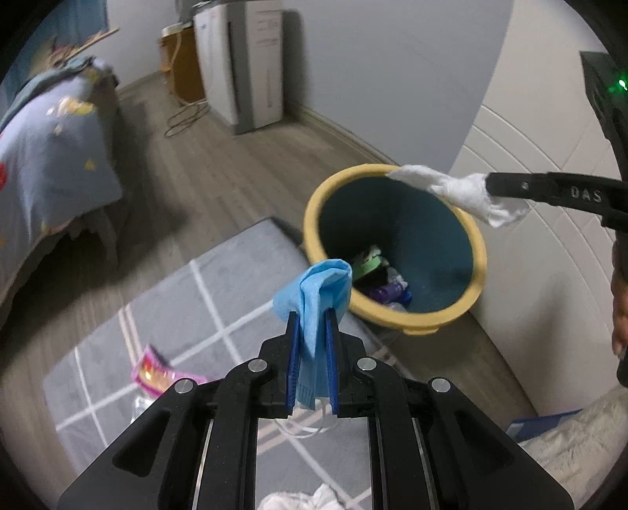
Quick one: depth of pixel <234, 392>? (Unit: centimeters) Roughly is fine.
Roughly 6 cm from the viewpoint.
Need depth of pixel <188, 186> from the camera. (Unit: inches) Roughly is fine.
27 in from the camera.
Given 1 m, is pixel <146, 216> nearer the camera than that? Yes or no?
Yes.
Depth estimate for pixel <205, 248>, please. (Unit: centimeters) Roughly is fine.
I'd say 57 cm.
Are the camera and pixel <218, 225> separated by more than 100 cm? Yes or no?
No.
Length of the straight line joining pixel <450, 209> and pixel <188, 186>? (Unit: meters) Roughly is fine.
roughly 0.74 m
